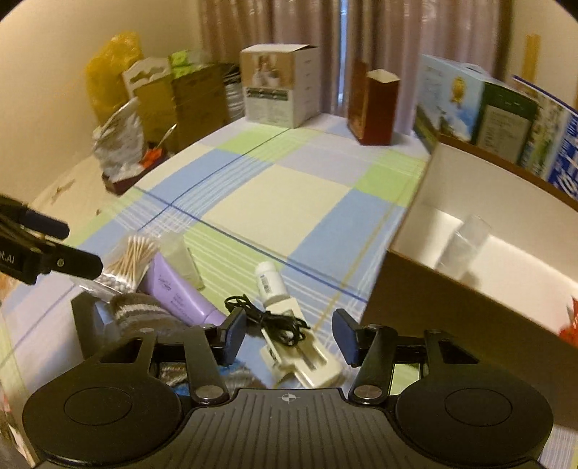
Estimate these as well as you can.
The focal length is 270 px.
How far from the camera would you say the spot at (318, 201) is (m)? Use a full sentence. The spot at (318, 201) is at a depth of 0.379 metres.
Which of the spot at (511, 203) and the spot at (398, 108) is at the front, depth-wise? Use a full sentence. Of the spot at (511, 203) and the spot at (398, 108), the lower depth value goes to the spot at (511, 203).
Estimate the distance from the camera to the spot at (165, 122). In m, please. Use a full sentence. From where the picture was taken, the spot at (165, 122) is about 1.010 metres away.
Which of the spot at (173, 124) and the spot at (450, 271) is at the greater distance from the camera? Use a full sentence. Of the pair the spot at (173, 124) and the spot at (450, 271), the one farther out is the spot at (173, 124).
